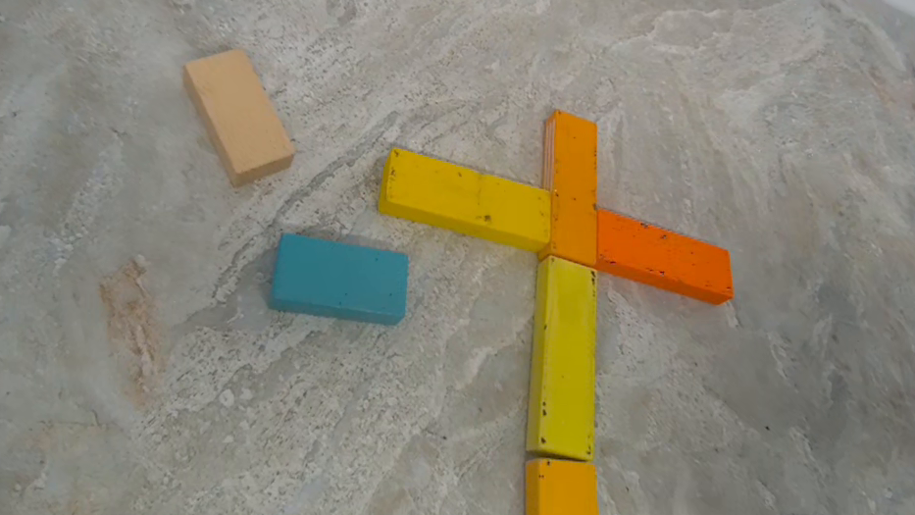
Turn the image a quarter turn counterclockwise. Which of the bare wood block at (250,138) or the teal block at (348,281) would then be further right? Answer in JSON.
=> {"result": "the teal block"}
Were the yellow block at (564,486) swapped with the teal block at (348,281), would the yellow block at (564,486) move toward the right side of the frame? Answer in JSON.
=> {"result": "no"}
